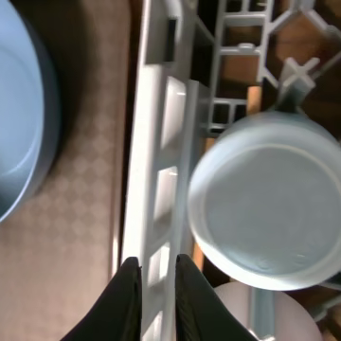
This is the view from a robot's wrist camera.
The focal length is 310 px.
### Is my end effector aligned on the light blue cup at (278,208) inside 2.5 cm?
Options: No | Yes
No

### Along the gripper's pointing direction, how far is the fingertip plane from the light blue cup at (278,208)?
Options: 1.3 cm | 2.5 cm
1.3 cm

